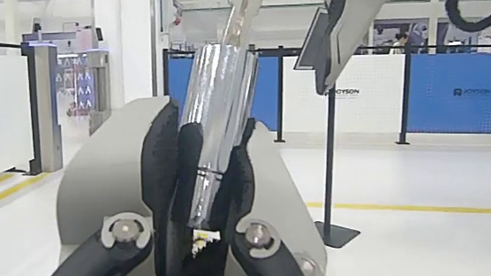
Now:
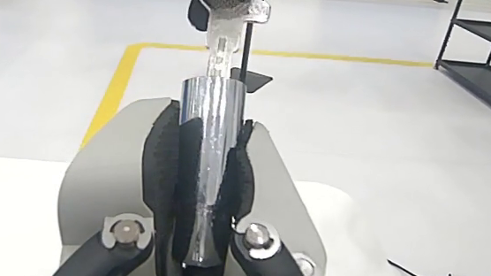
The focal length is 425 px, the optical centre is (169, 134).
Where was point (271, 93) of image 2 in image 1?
[361, 248]
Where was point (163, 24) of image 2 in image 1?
hidden
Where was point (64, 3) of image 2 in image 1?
hidden
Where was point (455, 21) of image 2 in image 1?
out of view
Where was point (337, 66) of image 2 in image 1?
[431, 218]
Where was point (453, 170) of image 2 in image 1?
out of view
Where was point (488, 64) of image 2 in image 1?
out of view
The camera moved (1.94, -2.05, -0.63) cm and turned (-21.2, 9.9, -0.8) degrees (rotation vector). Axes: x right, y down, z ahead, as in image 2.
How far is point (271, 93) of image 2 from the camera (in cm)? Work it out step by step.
Same point in image 1: (361, 248)
Lens distortion: small
Without the rotation = (361, 248) rotated by (21.2, -9.9, 0.8) degrees = (273, 88)
Parallax in y = 88 − 93 = -5 px, too small to triangulate
Depth by eye ≈ 243.6 cm
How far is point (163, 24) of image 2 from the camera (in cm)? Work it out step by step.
Same point in image 1: hidden, so can't triangulate
Depth by eye ≈ 349.2 cm
